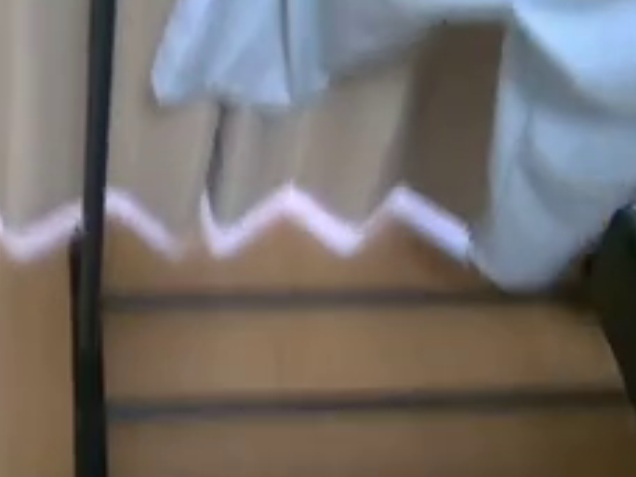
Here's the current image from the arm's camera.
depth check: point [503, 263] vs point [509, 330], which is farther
Of point [503, 263] and point [509, 330], the more distant from the viewpoint is point [509, 330].
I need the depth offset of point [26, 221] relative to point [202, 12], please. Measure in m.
Relative to the camera, point [26, 221] is deeper than point [202, 12] by 0.30m.
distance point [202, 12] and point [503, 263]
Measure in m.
A string stretched from point [202, 12] to point [503, 263] would measure 0.41m.
